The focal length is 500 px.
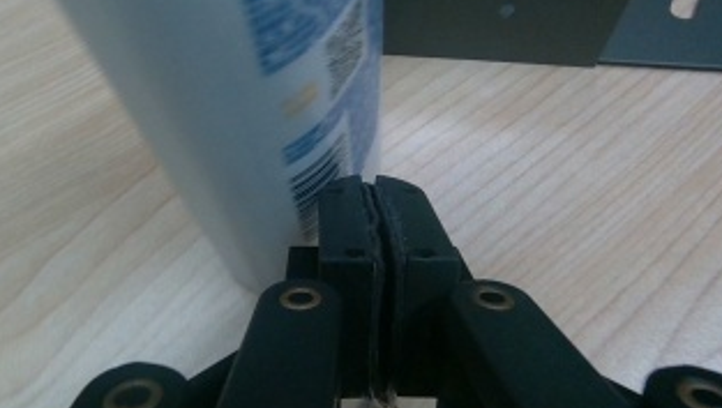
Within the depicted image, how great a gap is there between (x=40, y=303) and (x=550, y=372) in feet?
0.434

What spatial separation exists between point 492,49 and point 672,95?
5.6 centimetres

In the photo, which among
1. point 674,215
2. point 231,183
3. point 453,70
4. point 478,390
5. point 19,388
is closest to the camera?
point 478,390

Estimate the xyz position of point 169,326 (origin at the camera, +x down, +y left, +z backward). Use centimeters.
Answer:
(3.2, 5.0, -12.8)

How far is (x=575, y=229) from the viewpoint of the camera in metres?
0.140

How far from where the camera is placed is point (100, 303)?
13.1 centimetres

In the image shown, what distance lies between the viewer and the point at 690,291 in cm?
13.1

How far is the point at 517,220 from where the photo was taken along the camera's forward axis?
0.142 m

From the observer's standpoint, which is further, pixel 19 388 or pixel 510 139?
pixel 510 139

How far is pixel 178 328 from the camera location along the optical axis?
0.418ft

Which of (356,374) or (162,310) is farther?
(162,310)

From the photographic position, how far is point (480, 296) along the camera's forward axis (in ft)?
0.248

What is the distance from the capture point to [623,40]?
0.173m

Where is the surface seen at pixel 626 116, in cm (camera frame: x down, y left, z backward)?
(-2.7, -8.0, -15.8)

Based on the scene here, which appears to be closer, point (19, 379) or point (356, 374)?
point (356, 374)

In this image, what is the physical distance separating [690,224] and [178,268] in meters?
0.139

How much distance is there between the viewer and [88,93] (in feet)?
0.560

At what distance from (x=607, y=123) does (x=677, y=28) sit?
4.9cm

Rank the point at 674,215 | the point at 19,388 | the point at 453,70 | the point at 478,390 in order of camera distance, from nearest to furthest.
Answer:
the point at 478,390 < the point at 19,388 < the point at 674,215 < the point at 453,70

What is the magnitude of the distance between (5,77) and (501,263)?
0.186 m

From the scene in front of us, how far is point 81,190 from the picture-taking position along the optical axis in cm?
15.0

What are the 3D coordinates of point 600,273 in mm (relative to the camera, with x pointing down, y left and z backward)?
(18, -61, -134)

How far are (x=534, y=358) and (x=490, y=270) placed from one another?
7.3cm
